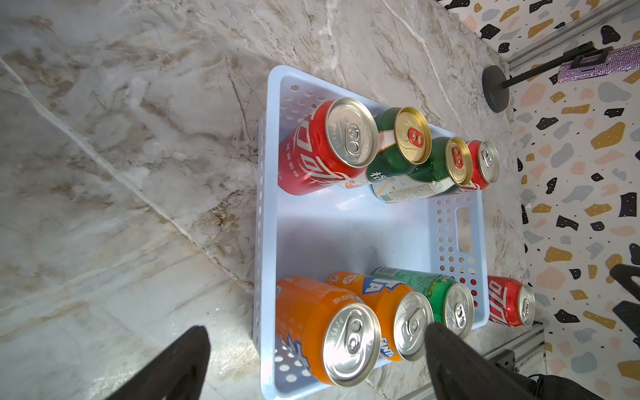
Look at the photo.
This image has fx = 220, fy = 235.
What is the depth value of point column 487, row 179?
0.285 metres
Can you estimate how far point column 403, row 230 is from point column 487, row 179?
0.129 metres
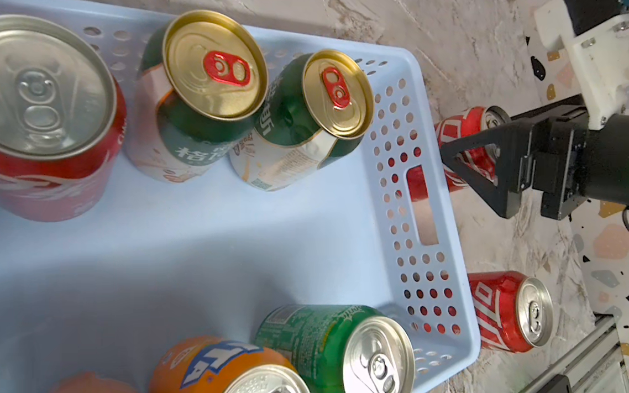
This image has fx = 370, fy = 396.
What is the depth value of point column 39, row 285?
0.220 metres
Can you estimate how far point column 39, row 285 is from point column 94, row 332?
0.041 metres
